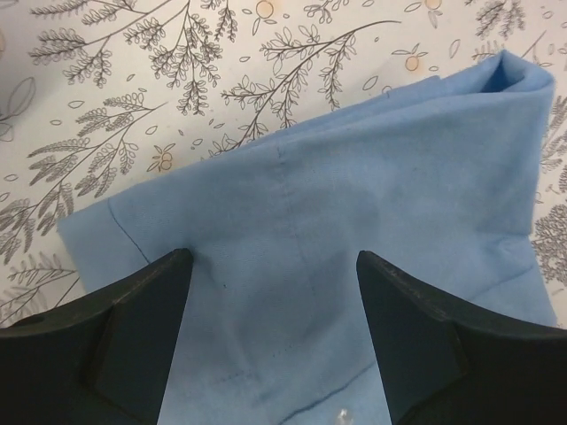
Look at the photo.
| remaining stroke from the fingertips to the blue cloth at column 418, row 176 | 5 cm |
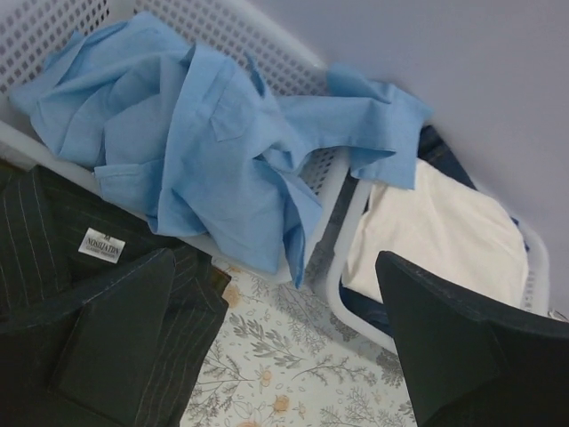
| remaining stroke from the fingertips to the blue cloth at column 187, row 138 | 12 cm |
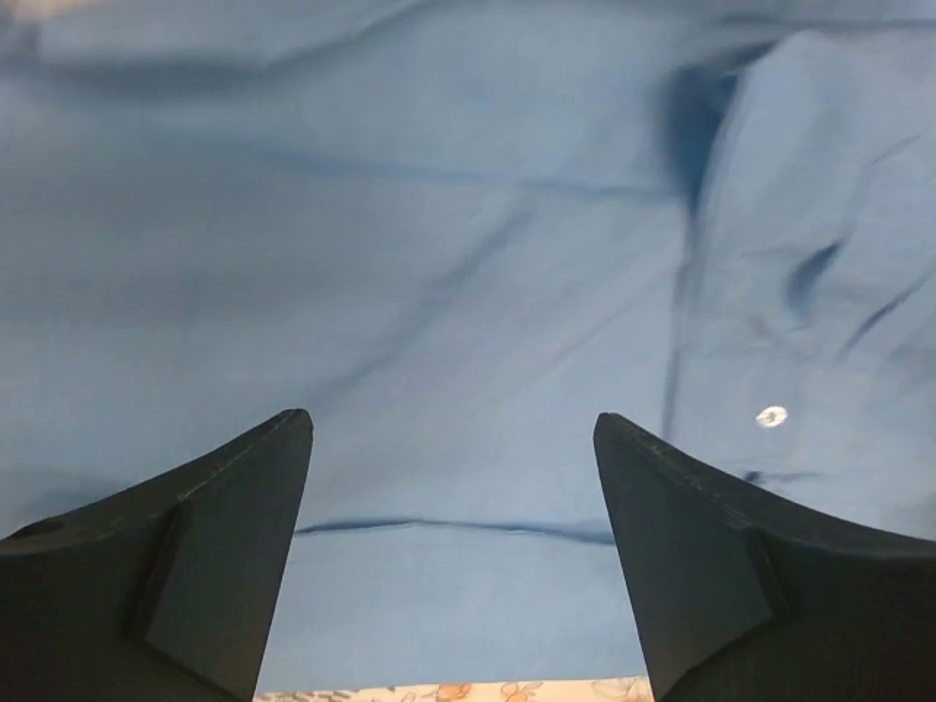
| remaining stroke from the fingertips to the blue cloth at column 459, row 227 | 11 cm |
